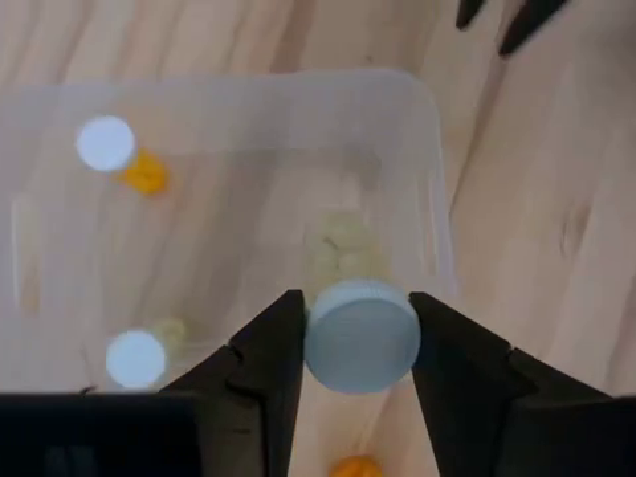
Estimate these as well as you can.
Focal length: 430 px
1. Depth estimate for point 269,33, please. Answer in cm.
26.7
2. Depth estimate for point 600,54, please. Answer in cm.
28.8
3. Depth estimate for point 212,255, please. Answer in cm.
25.6
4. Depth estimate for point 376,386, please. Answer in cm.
9.6
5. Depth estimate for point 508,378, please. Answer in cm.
6.3
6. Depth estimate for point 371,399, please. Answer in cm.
26.0
